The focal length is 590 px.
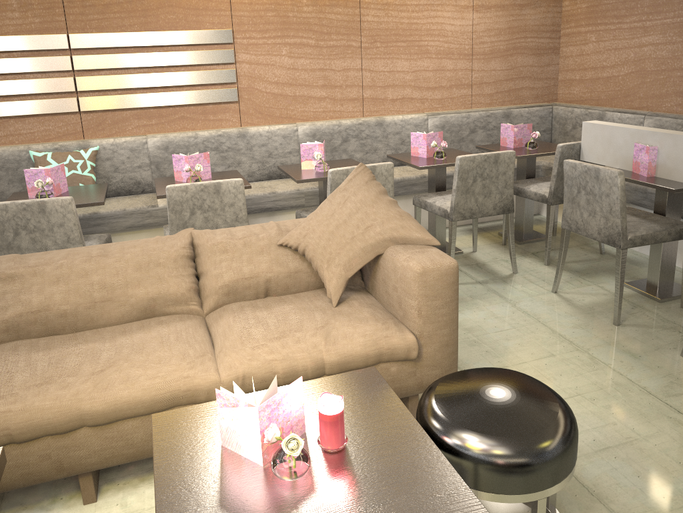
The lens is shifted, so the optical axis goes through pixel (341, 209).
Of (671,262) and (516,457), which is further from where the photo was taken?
(671,262)

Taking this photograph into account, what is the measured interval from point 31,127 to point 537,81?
156 inches

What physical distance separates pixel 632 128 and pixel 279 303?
2153 mm

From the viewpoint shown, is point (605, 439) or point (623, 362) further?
point (623, 362)

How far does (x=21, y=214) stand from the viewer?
265 centimetres

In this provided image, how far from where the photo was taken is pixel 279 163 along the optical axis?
4318 millimetres

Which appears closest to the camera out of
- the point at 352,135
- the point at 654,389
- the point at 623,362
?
the point at 654,389

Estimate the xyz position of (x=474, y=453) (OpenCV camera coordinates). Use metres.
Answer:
(0.32, 0.58, 1.42)

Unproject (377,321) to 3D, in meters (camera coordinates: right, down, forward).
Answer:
(0.13, 0.40, 2.12)

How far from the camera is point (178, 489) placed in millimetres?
1325

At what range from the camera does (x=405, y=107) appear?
4.73 m

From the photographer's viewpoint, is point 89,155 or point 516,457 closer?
point 516,457

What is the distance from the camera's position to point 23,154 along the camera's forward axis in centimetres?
377

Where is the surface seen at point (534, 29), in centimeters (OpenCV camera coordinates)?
(162, -151, 494)

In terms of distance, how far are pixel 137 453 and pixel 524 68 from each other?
170 inches

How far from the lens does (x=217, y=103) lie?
4254 mm

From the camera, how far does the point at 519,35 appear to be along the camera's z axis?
4.91m

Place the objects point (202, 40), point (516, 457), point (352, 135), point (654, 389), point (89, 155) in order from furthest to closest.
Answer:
point (352, 135) → point (202, 40) → point (89, 155) → point (654, 389) → point (516, 457)

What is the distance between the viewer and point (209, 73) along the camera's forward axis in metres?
4.17

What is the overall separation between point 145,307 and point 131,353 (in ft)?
0.85

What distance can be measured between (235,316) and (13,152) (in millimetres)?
2411

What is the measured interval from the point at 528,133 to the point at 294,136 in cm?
166

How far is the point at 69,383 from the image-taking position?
1.81 m
